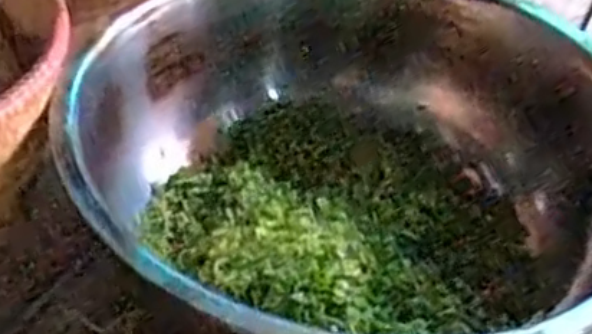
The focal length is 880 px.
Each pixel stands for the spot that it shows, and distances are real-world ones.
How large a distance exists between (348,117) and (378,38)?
71 millimetres

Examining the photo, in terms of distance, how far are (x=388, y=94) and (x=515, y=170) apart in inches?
4.81

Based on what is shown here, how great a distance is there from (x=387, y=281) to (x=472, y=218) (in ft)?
0.358

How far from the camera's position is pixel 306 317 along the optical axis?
550 mm

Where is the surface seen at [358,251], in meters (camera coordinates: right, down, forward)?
(0.041, 0.056, 0.592)

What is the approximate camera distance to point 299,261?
0.573 m

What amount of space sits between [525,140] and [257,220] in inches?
8.02

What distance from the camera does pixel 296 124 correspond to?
28.10 inches

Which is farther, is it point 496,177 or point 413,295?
point 496,177

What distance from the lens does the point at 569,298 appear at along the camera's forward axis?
605mm

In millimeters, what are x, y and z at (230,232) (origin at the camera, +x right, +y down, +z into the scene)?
(-45, 45, 611)

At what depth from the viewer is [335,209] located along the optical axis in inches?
24.71

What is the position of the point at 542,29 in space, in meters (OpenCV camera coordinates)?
(0.183, -0.102, 0.659)

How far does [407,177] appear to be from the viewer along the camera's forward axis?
68.3cm

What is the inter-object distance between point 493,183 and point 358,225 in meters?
0.113

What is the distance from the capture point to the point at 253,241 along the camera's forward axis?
1.956 feet

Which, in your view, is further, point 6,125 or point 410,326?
point 410,326

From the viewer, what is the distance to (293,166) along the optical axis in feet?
2.242

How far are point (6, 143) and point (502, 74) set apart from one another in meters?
0.372

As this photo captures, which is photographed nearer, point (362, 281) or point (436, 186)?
point (362, 281)

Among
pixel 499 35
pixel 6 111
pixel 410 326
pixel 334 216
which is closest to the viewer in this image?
pixel 6 111

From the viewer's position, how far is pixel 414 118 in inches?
27.55

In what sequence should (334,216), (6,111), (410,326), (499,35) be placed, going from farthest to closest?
(499,35) > (334,216) > (410,326) > (6,111)
